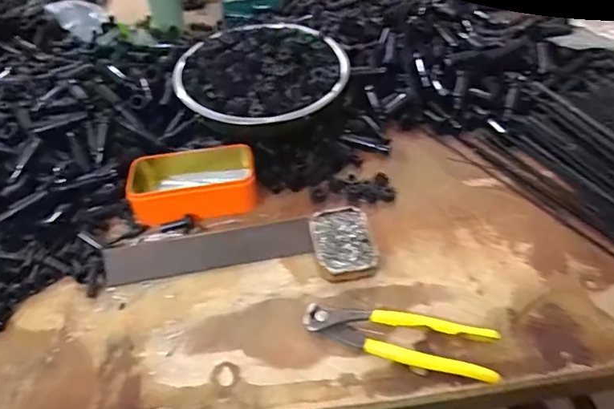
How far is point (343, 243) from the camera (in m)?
0.476
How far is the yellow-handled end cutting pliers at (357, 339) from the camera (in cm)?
41.4
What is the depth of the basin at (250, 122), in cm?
61.6
